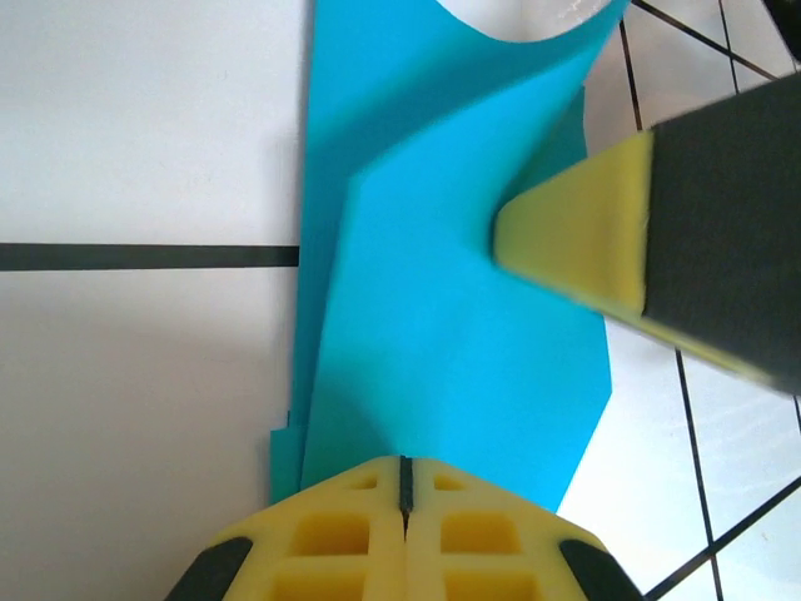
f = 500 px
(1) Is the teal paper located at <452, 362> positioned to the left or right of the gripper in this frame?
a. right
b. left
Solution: a. right
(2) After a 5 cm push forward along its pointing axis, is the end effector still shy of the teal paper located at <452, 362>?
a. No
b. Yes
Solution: a. No
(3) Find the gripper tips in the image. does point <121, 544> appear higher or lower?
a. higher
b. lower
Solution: b. lower
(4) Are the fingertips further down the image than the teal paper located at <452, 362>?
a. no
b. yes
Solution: b. yes
